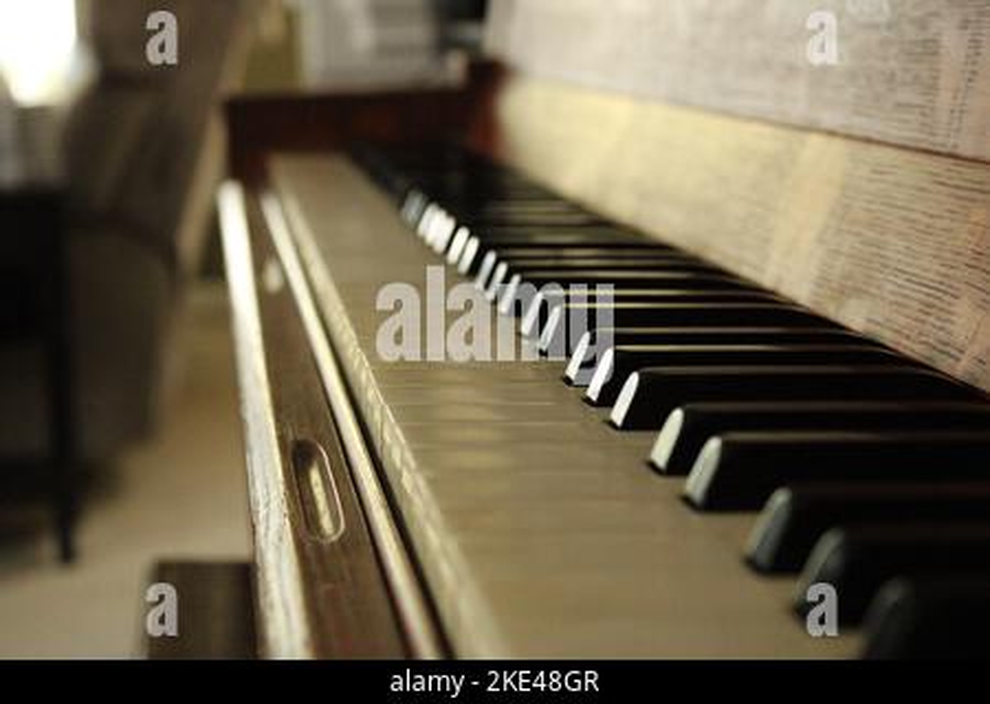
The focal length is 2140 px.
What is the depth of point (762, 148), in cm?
72.9
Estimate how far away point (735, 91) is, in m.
0.764
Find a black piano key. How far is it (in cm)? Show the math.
Location: (771, 383)
Edges: (617, 401), (982, 397)
Span in pixels = sqrt((982 - 617)^2 + (401 - 397)^2) = 365 px
True span ≈ 9.0 cm
Distance = focal length * true span / span in pixels = 2140 * 9.0 / 365 = 52.8 cm
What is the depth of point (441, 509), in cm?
45.9
